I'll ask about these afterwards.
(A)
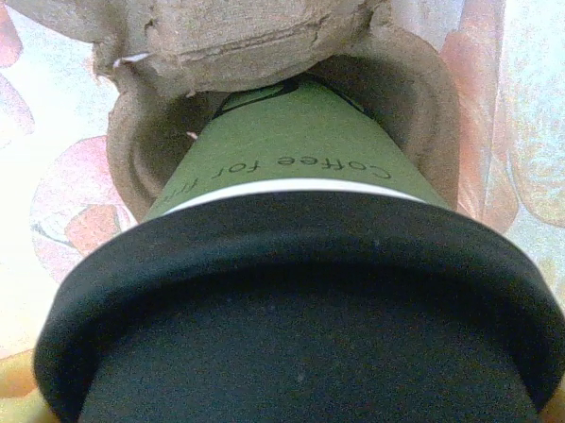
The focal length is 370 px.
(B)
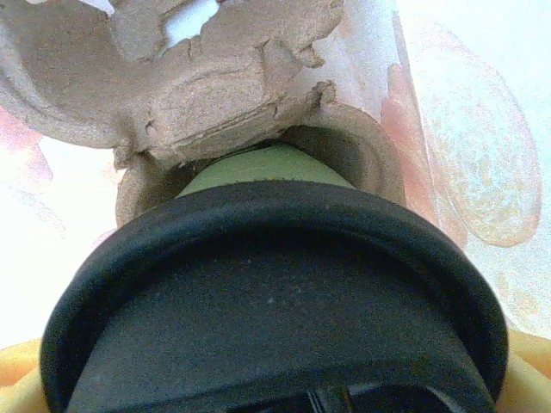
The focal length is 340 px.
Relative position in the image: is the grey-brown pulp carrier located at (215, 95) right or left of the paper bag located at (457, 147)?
left
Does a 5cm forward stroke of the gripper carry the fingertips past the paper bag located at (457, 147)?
no
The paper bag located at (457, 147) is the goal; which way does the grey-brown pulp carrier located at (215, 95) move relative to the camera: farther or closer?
farther
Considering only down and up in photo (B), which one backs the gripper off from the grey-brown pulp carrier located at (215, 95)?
down
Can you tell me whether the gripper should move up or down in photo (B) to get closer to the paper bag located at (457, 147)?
up
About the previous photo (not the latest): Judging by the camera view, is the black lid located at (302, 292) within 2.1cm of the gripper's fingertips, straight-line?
no
